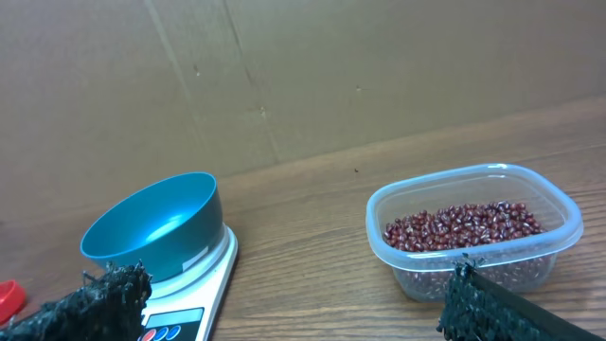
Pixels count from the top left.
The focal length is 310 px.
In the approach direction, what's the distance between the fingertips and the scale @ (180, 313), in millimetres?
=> 160 millimetres forward.
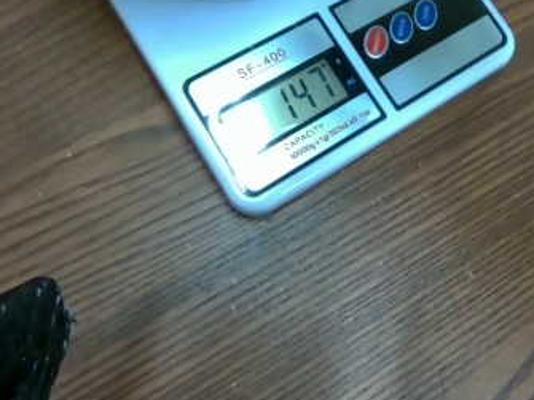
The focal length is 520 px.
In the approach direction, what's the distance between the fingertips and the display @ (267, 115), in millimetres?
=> 124 millimetres forward.
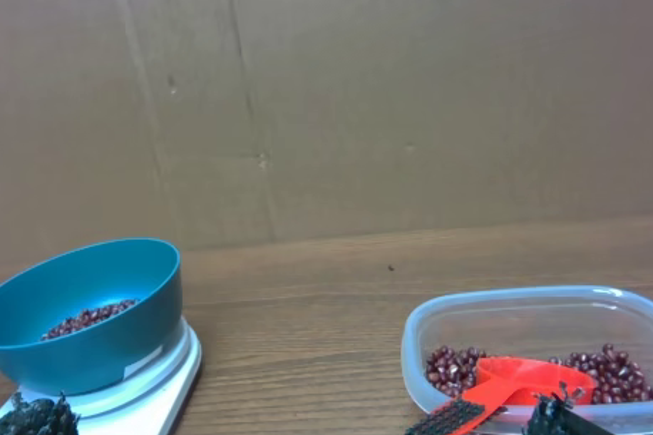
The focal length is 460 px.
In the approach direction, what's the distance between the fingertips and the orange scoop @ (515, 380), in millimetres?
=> 140 millimetres forward.
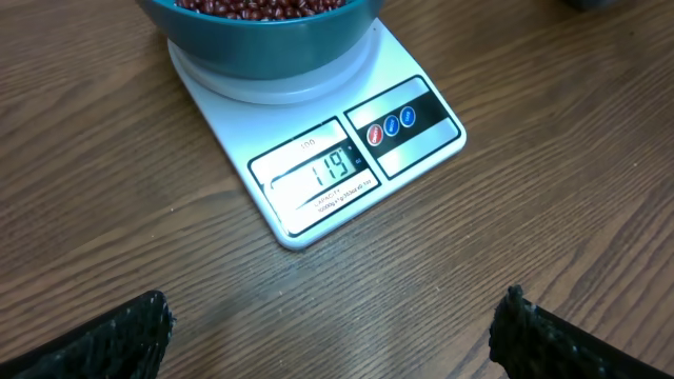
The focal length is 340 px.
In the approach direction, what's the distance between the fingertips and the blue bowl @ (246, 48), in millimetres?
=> 108 millimetres forward.
